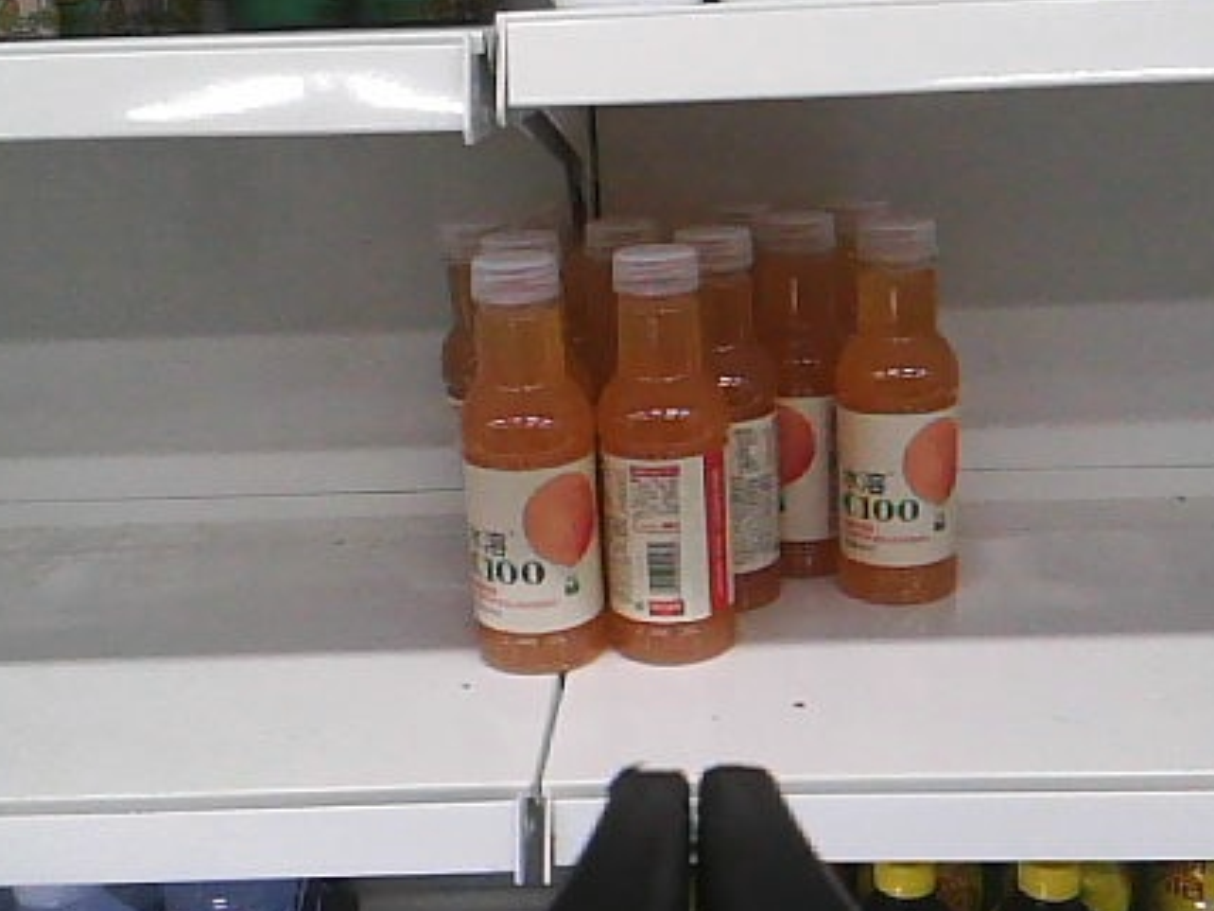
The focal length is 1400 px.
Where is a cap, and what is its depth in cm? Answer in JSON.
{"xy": [503, 279], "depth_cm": 62.4}
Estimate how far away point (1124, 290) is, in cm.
84.2
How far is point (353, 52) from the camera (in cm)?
47.1
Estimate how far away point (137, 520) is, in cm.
89.9
